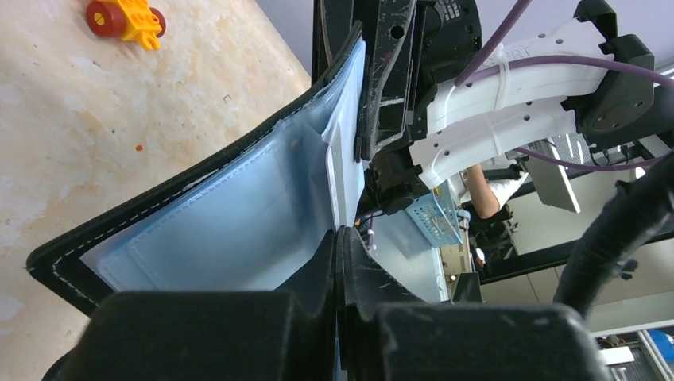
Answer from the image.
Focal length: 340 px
For the spot at (549,267) versus the spot at (393,188), the deeper object is the spot at (549,267).
The estimated distance from the spot at (551,133) to the spot at (549,267) is 4.769 m.
The segment joining the spot at (393,188) and the spot at (534,281) has a length of 4.797 m.
In this image, the depth of the spot at (551,133) is roughly 0.410 m.
Along the camera's viewing axis, the spot at (400,237) is 0.788 m out.
The spot at (129,121) lies at roughly 0.284 m from the camera.
Measured point to point, the spot at (129,121) and the spot at (76,127) are 0.044 m apart.
The spot at (76,127) has a depth from the camera of 0.243 m.
